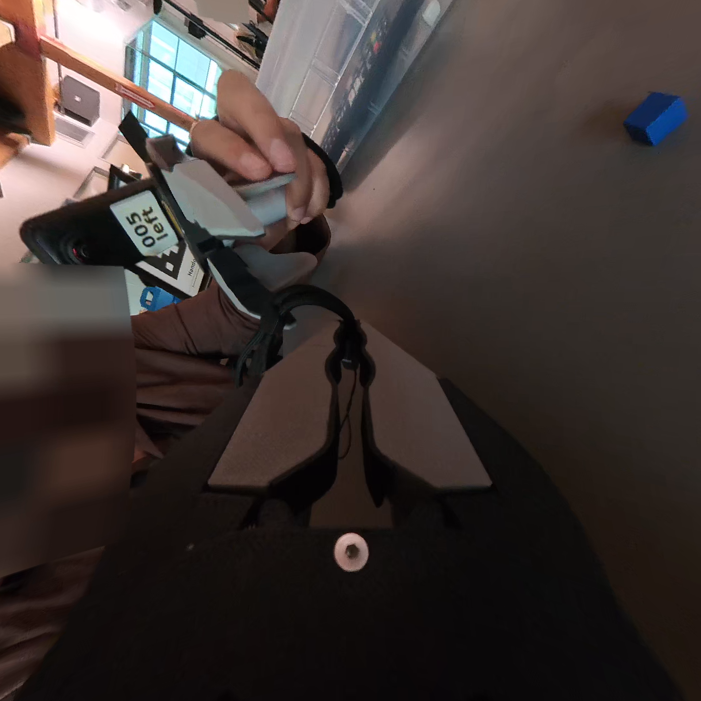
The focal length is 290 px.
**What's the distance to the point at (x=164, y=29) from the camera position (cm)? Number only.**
469.8

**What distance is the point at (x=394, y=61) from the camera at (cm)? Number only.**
26.5

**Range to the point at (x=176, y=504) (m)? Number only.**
0.060

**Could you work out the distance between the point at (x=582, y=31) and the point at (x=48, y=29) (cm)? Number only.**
660.9

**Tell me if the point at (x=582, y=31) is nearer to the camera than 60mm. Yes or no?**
No.

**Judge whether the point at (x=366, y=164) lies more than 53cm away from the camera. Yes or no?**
No.

